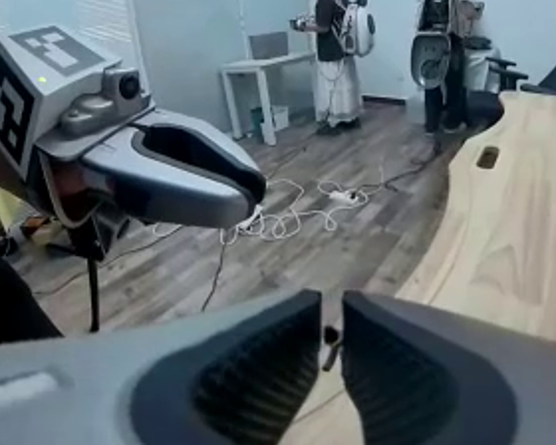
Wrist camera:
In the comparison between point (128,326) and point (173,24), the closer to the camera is point (128,326).
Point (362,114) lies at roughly 323 cm from the camera.
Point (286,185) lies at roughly 211 cm from the camera.
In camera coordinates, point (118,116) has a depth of 19 cm.
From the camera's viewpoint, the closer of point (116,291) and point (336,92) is point (116,291).
